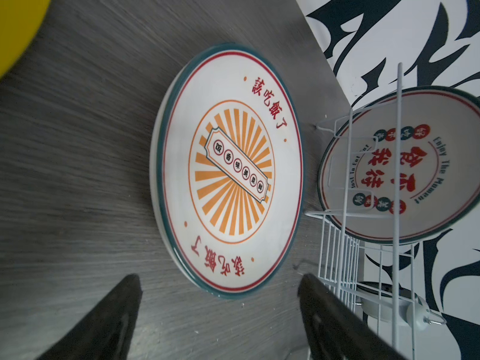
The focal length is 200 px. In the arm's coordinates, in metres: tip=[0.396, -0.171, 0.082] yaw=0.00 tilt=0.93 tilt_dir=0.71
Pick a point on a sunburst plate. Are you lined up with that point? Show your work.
Sunburst plate: pixel (230, 171)
Spot straight below the gripper: (216, 287)
Error right in the image ≈ 0.068 m
Error up in the image ≈ 0.058 m
Image right, in the arm's axes = (cos(yaw), sin(yaw)) = (cos(0.00), sin(0.00)) = (1.000, 0.000)
Image up, in the arm's axes = (-sin(yaw), cos(yaw)) = (0.000, 1.000)
Move = error right × image right + error up × image up = 0.068 × (1.000, 0.000) + 0.058 × (0.000, 1.000) = (0.068, 0.058) m
New position = tip + move = (0.396, -0.171) + (0.068, 0.058) = (0.464, -0.113) m
Distance to move = √(0.068² + 0.058²) = 0.089 m
Lined up (within 0.02 m)? 0.089 ≥ 0.02, so no
